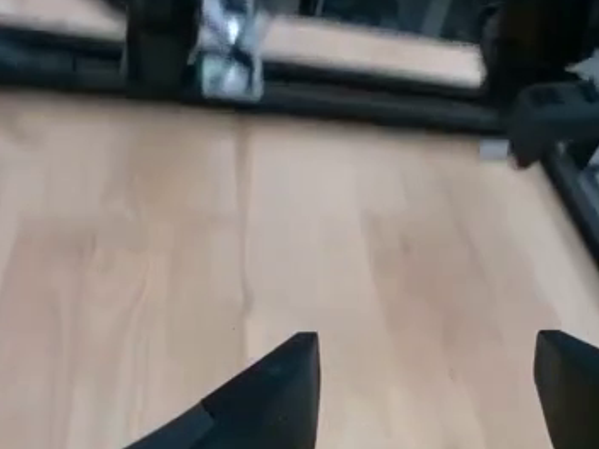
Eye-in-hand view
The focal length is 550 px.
1. The spot at (400, 43) — depth?
64.0 centimetres
2. Please report the distance between the lens and the spot at (216, 301).
36.3 centimetres
3. Can you tell how far the spot at (427, 420) is from the camera?
32.5 centimetres
4. From this vantage point, how far off is the spot at (288, 189)?
45.0 centimetres
5. Along the viewing direction, how far away is the spot at (438, 266)?
42.0 centimetres
6. Depth of the spot at (131, 237) from the viewer?
38.8 centimetres
7. How far do you reckon the spot at (427, 420) is from the spot at (63, 261)?
24.9 centimetres
8. The spot at (63, 261) is how far from the camera?
36.6 centimetres
